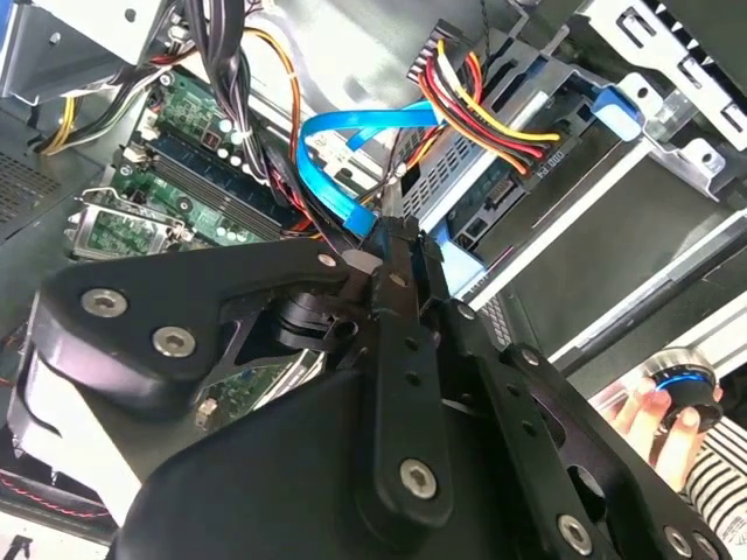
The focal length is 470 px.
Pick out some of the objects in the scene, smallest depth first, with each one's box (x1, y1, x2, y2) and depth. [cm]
1. black cable bundle: [184, 0, 267, 178]; 18.1 cm
2. black cable bundle: [28, 64, 158, 153]; 28.6 cm
3. green motherboard: [79, 71, 289, 429]; 31.3 cm

